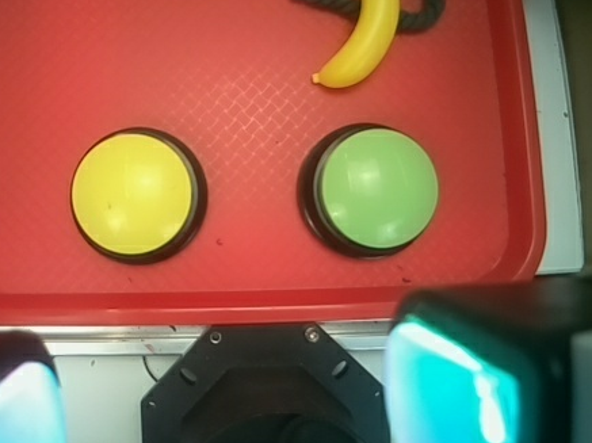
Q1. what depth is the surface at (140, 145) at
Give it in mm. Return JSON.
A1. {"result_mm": 257}

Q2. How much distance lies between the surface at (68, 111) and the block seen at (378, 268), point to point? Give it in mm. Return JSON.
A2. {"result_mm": null}

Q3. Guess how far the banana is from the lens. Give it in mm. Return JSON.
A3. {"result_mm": 282}

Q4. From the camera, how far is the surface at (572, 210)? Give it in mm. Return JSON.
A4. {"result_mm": 340}

